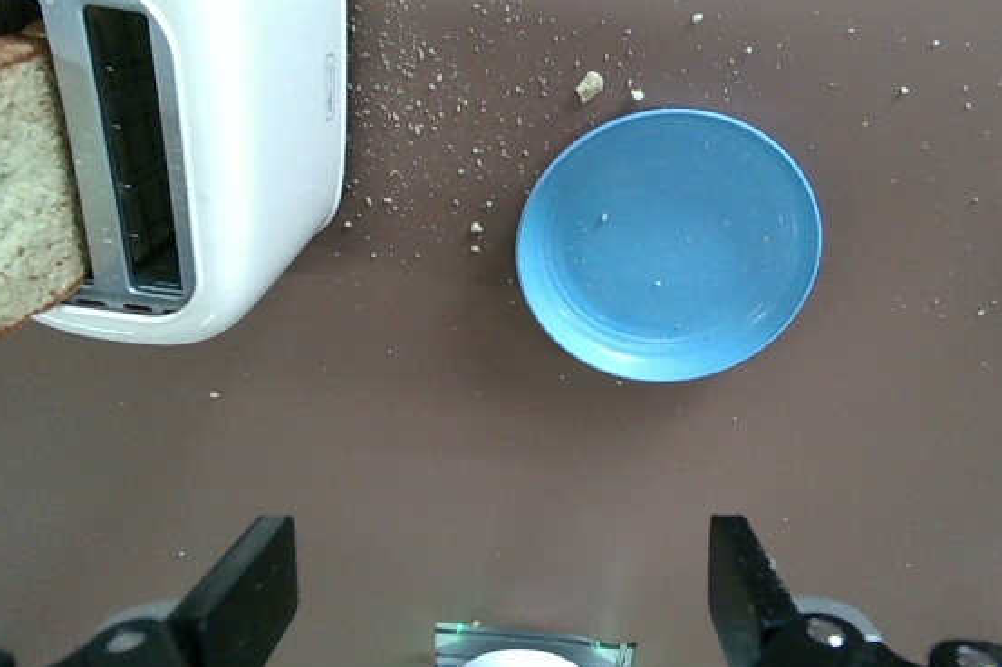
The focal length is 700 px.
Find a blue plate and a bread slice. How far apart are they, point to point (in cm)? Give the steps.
Blue plate: pixel (671, 240), depth ≈ 47.4 cm
Bread slice: pixel (26, 261), depth ≈ 29.2 cm
Offset across the image ≈ 30.2 cm
Depth offset = 47.4 − 29.2 = 18.2 cm
Straight-line distance = √(offset across the image² + depth offset²) = √(30.2² + 18.2²) = 35.3 cm
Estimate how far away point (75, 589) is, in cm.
66.6
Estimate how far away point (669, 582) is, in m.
0.636
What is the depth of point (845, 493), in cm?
58.1
